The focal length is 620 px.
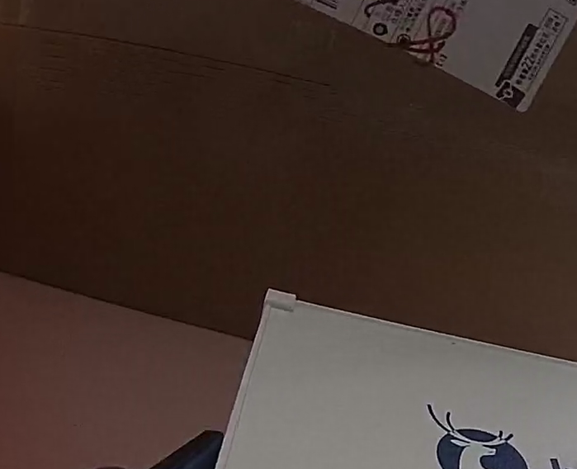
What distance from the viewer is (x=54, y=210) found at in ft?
1.02

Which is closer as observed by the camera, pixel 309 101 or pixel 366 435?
pixel 366 435

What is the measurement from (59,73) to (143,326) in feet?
0.45

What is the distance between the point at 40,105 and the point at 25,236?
0.08 m

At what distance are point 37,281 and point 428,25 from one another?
0.25m

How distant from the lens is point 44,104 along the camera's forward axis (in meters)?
0.28

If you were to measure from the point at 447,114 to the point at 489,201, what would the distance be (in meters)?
0.04

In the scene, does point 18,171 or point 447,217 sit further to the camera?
point 18,171

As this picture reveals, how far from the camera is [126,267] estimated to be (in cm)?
32.0

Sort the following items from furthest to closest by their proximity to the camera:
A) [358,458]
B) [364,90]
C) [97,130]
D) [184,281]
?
[184,281] > [97,130] > [364,90] > [358,458]

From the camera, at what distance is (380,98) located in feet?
0.84

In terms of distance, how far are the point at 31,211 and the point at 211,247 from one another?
104 mm

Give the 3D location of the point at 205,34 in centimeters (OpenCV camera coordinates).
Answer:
(-3.9, -8.7, 25.9)

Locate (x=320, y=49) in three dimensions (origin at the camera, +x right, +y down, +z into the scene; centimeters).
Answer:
(1.1, -7.8, 25.3)

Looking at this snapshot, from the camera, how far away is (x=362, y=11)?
24.4cm

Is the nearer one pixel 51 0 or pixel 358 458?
pixel 358 458

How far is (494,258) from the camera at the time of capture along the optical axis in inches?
10.90

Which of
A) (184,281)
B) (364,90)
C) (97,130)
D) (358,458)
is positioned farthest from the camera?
(184,281)

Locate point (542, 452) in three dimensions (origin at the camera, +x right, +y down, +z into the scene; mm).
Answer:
(62, 54, 136)

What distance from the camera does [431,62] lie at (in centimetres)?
24.6

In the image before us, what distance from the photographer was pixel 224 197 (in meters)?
0.29

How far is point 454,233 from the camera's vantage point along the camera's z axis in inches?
10.85

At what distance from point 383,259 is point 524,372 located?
5.18 inches
